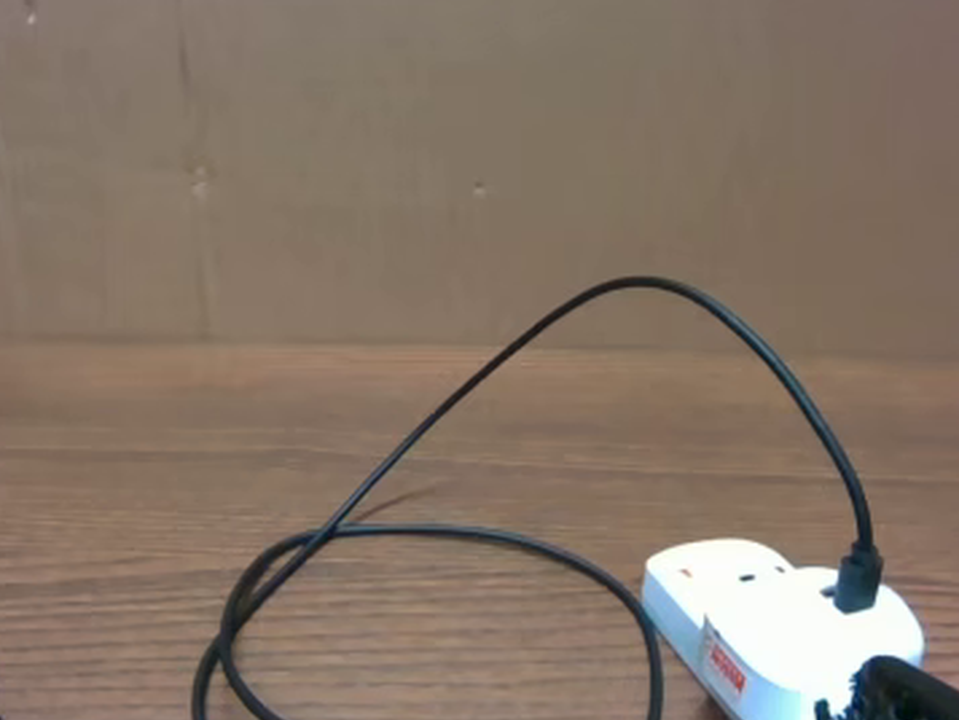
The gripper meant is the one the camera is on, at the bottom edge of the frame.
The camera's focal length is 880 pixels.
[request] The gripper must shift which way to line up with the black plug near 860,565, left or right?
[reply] right
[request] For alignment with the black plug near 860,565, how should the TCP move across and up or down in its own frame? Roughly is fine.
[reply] right 14 cm and down 10 cm
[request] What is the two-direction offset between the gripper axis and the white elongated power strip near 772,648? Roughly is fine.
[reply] right 11 cm and down 13 cm
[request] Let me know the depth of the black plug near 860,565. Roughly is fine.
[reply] 29 cm
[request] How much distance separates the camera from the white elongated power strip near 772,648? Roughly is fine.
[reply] 28 cm
